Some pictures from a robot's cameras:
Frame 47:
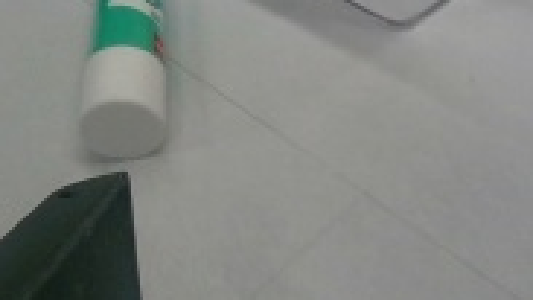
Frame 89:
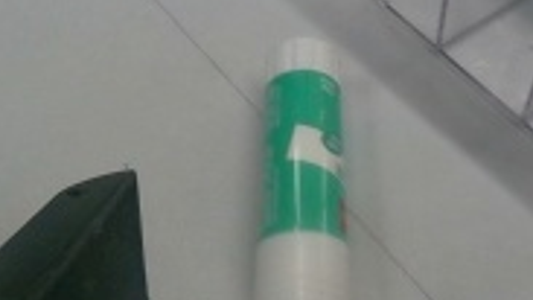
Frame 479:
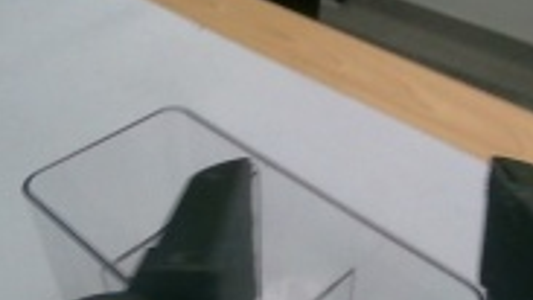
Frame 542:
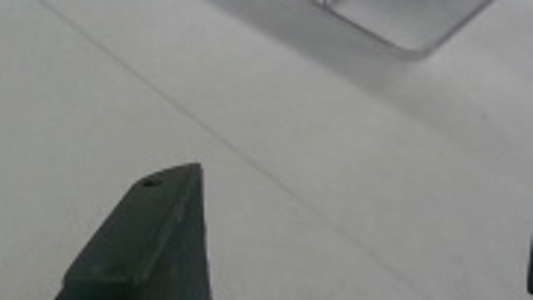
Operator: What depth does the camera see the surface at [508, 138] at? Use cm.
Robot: 18.9
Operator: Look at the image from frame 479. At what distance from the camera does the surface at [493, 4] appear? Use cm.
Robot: 159.5
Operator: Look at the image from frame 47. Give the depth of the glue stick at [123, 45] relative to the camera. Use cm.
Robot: 20.4
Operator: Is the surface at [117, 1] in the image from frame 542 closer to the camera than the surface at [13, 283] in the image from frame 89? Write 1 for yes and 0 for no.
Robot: 0
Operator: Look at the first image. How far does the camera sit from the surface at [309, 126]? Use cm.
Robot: 20.6
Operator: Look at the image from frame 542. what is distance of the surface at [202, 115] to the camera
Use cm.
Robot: 21.1
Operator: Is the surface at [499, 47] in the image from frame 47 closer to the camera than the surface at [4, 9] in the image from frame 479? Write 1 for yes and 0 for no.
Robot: 1
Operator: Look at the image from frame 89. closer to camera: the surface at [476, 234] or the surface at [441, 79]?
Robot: surface at [476, 234]
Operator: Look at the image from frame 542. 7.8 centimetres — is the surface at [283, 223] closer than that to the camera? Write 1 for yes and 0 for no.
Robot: 0
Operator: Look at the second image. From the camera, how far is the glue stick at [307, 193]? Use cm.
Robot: 17.3
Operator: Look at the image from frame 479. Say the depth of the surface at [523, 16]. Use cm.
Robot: 155.1
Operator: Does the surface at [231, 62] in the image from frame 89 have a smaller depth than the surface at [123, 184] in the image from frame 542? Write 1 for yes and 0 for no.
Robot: 0
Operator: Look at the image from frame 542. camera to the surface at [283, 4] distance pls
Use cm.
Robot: 24.1
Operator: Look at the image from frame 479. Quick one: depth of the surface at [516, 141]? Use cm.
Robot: 40.1
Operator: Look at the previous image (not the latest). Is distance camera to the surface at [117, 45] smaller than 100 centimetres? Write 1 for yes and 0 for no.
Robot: 1
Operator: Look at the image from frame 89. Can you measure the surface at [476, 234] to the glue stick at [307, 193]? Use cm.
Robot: 5.6
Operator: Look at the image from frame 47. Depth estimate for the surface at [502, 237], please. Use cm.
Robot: 17.0
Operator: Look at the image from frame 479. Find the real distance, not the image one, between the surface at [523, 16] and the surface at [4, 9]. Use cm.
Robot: 136.1
